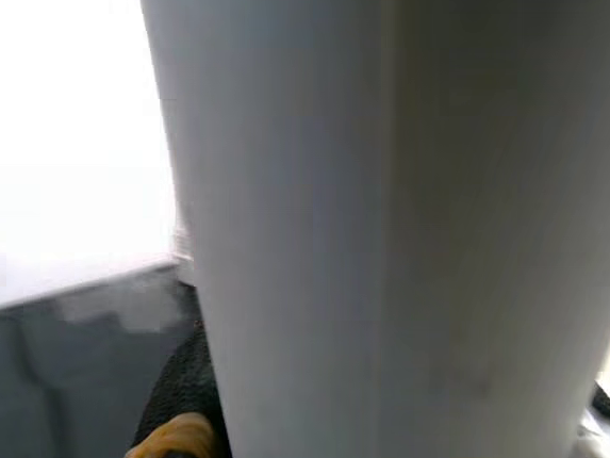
| viewer distance to the spot at pixel (391,125) (cm) | 3.8 |
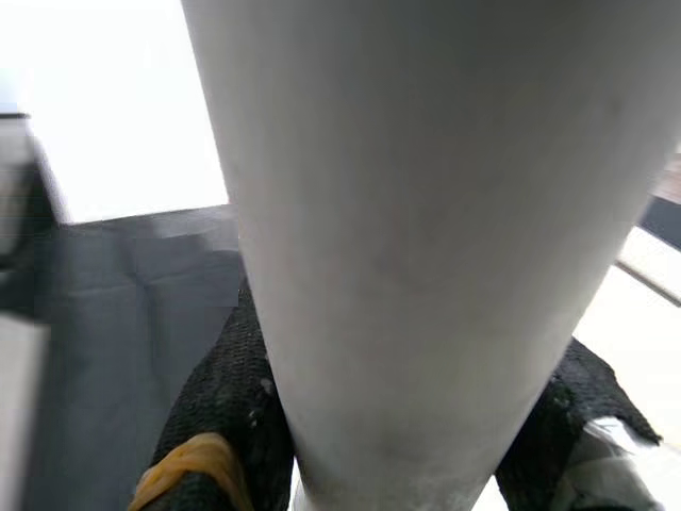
| viewer distance to the spot at pixel (497,261) (cm) | 4.4 |
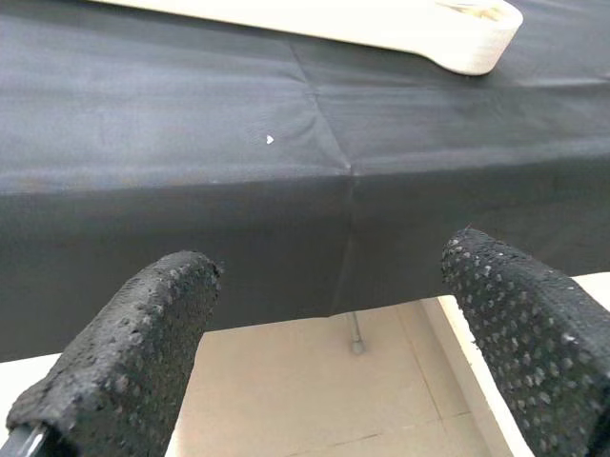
| viewer distance to the spot at pixel (524,435) (cm) | 7.2 |
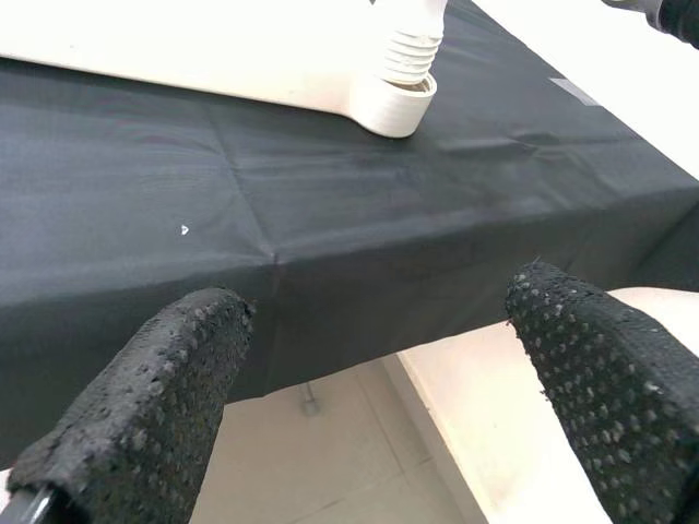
| viewer distance to the spot at pixel (268,330) (cm) | 27.7 |
